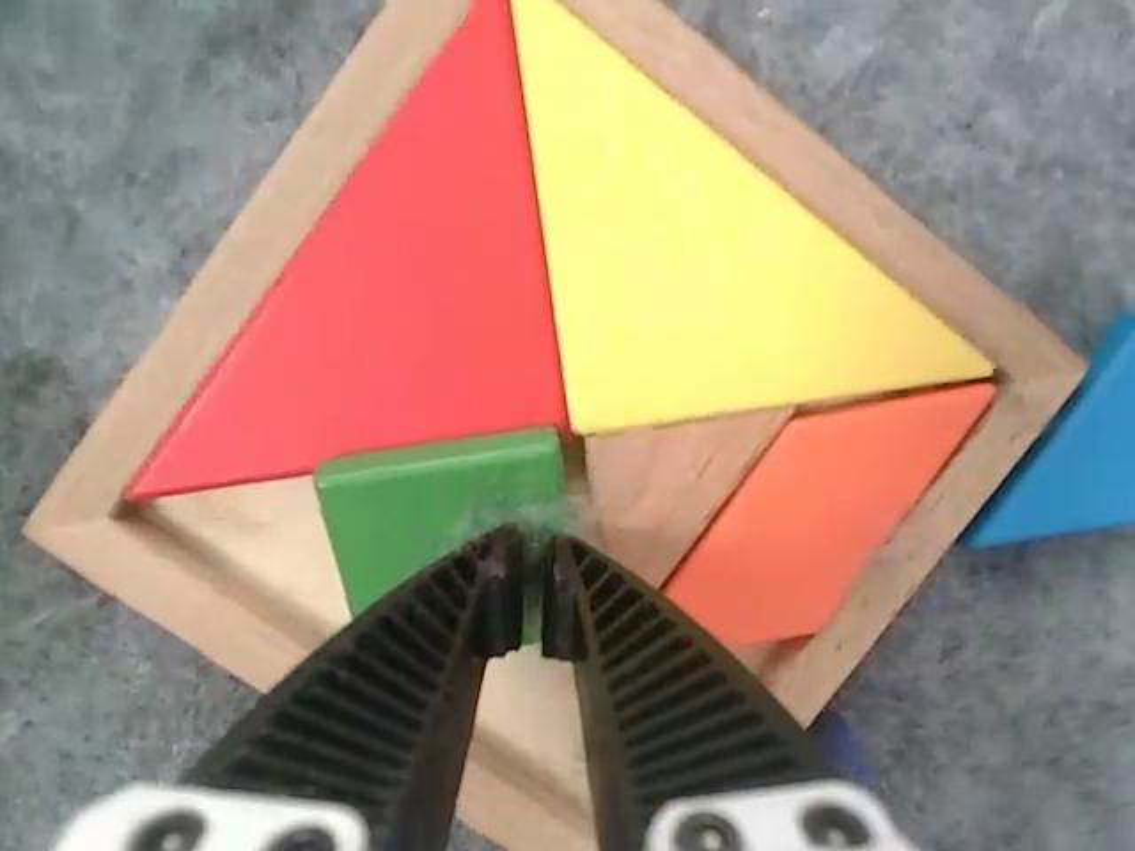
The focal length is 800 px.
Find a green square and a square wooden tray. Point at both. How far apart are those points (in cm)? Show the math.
Green square: pixel (399, 506), depth ≈ 12.6 cm
Square wooden tray: pixel (231, 566), depth ≈ 13.3 cm
Offset in the image plane ≈ 3.1 cm
Depth offset = 13.3 - 12.6 = 0.7 cm
Total distance = √(offset in the image plane² + depth offset²) = √(3.1² + 0.7²) = 3.2 cm
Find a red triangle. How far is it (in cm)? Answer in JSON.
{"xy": [403, 328], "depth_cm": 12.6}
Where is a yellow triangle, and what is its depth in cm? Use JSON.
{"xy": [706, 296], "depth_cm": 12.8}
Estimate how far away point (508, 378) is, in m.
0.128
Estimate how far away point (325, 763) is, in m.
0.083
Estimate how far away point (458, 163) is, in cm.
12.3
